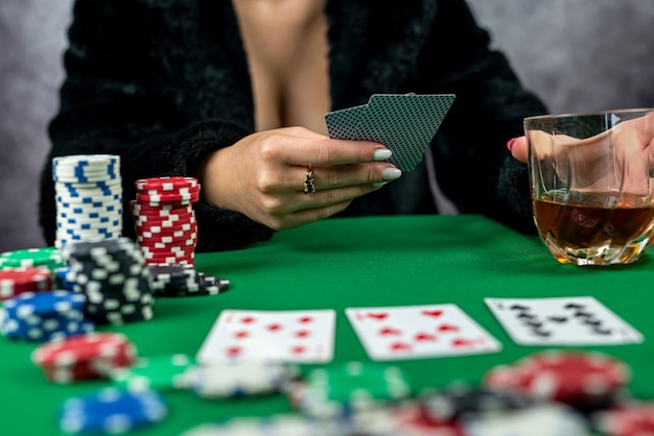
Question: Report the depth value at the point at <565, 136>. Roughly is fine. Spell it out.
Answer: seventy centimetres

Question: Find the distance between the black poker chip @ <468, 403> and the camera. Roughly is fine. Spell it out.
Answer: forty-five centimetres

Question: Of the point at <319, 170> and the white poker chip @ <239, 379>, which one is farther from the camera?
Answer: the point at <319, 170>

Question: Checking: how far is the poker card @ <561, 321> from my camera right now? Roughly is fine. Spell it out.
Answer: fifty-eight centimetres

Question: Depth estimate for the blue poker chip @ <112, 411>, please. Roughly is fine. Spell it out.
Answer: forty-six centimetres

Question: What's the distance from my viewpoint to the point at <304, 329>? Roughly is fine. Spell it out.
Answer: fifty-seven centimetres

